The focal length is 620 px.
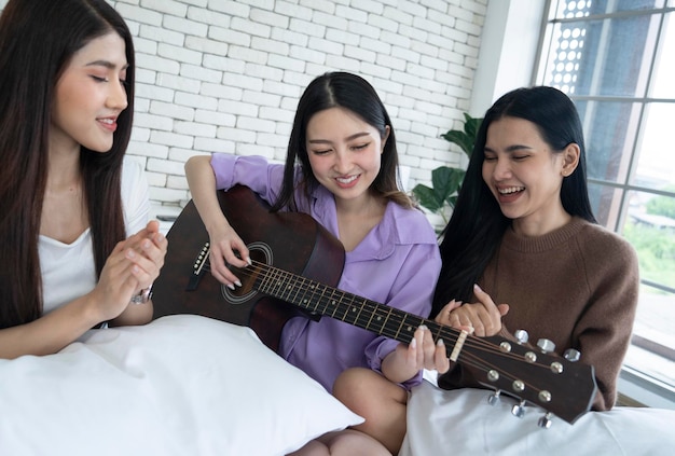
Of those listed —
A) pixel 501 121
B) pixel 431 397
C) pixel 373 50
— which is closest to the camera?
pixel 431 397

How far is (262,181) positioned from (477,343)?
3.34 ft

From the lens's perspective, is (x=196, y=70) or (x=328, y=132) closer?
(x=328, y=132)

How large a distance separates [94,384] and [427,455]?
624 millimetres

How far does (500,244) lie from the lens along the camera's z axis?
171 cm

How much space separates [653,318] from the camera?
11.4 feet

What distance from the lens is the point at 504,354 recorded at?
1108mm

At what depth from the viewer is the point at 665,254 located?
3.39 meters

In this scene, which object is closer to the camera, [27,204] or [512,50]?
[27,204]

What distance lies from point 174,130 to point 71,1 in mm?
2181

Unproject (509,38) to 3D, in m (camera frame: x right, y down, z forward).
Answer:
(1.14, -1.26, 4.11)

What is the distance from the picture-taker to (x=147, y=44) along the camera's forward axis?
314 cm

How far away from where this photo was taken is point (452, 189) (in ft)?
11.6

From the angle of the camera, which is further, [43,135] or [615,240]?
[615,240]

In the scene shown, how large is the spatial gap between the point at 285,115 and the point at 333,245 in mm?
2134

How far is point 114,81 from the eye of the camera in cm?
126

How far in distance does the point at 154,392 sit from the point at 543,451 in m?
0.70

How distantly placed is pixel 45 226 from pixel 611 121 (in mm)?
3369

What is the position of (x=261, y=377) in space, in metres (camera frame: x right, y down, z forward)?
(-0.14, 0.27, 1.12)

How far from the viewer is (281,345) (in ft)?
5.61

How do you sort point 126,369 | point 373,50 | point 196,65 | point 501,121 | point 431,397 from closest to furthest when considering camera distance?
point 126,369, point 431,397, point 501,121, point 196,65, point 373,50

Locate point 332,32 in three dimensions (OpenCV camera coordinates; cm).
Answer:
(-3, -116, 370)

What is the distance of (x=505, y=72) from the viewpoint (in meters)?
4.16
